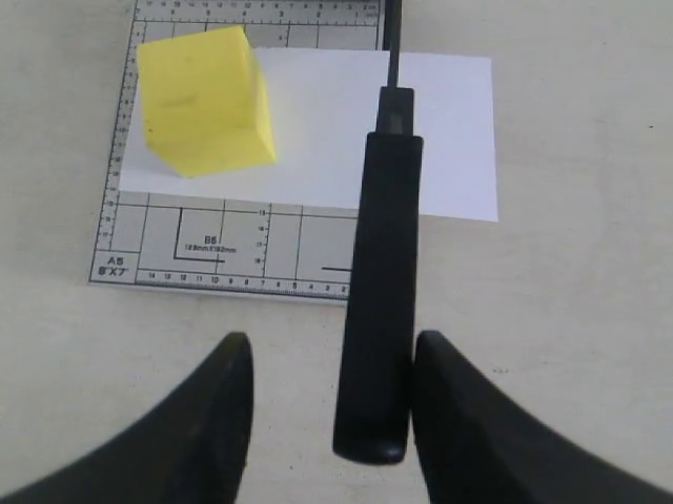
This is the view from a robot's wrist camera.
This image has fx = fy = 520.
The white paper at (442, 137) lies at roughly 33.9 cm from the camera.
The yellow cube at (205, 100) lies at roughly 28.1 cm from the camera.
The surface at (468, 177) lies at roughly 32.7 cm from the camera.
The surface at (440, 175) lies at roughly 32.6 cm from the camera.
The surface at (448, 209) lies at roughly 31.7 cm from the camera.
